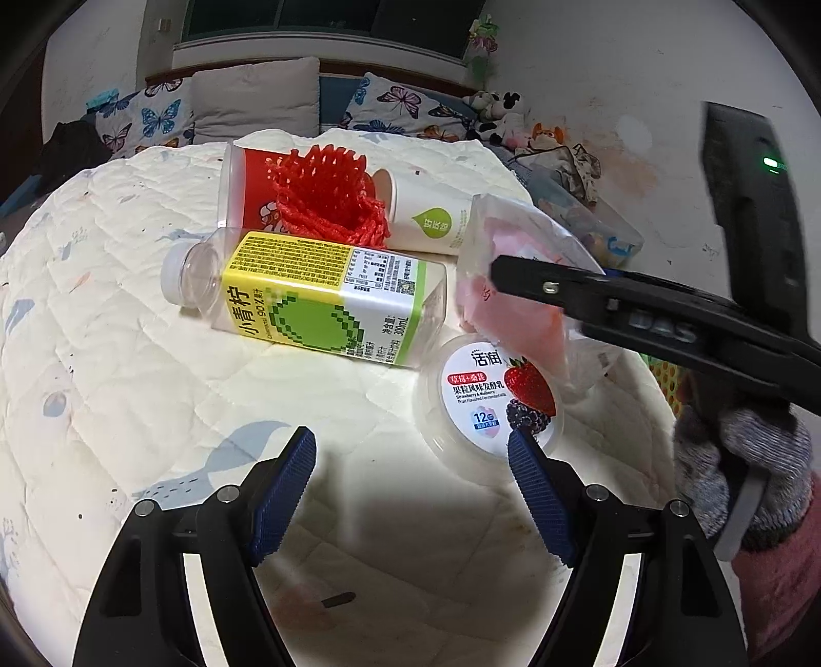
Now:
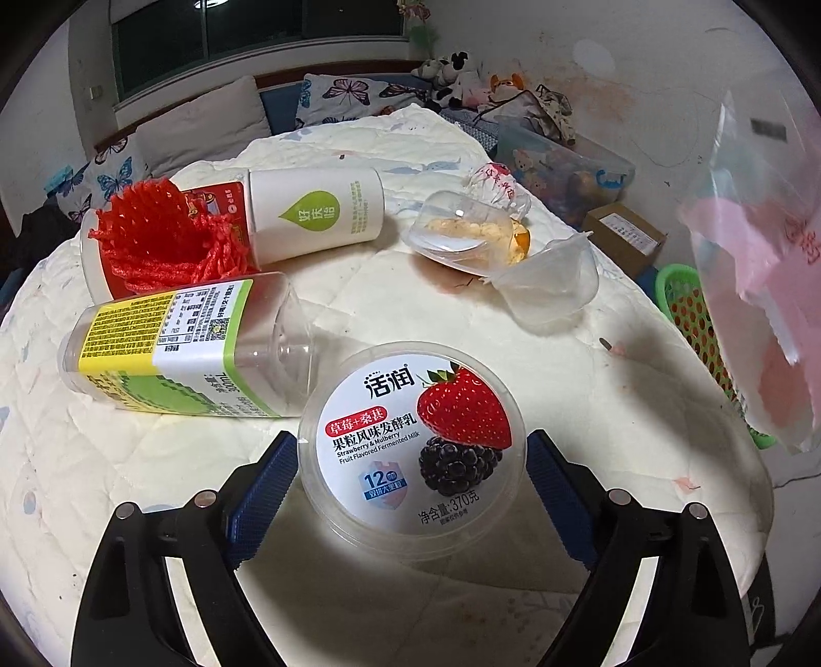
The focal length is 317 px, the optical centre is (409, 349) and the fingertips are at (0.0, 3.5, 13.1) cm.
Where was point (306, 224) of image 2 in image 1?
[426, 230]
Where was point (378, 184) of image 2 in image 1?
[473, 216]
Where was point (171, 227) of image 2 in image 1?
[340, 194]
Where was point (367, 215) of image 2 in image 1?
[464, 237]
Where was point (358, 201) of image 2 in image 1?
[463, 226]
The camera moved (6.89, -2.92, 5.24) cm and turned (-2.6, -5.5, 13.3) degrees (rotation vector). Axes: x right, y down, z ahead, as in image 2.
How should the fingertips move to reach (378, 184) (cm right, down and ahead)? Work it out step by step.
Match in image 1: (473, 216)
Lens distortion: too large to triangulate
Depth by eye ≈ 17.8 cm
Right of the camera ≈ -1.9 cm
Down from the camera ≈ -10.3 cm
From the fingertips = (right, down, depth) − fingertips = (-1.9, -10.3, 17.8) − (0.0, 3.5, 13.1) = (-1.9, -13.8, 4.7) cm
Would the fingertips close on that exact spot? no
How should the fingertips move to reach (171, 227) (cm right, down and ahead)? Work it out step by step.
Match in image 1: (340, 194)
Lens distortion: too large to triangulate
Depth by eye ≈ 11.2 cm
Right of the camera ≈ -11.5 cm
Down from the camera ≈ -5.9 cm
From the fingertips = (right, down, depth) − fingertips = (-11.5, -5.9, 11.2) − (0.0, 3.5, 13.1) = (-11.5, -9.4, -1.9) cm
Would the fingertips close on that exact spot? no
